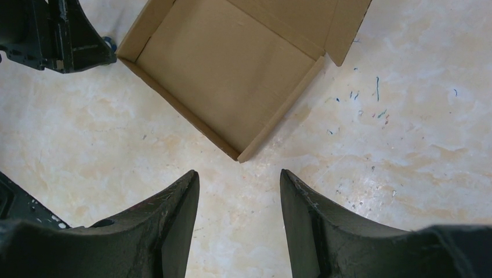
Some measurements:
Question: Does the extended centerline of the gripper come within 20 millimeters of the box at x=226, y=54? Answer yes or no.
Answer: no

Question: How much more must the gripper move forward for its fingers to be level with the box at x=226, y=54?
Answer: 183 millimeters

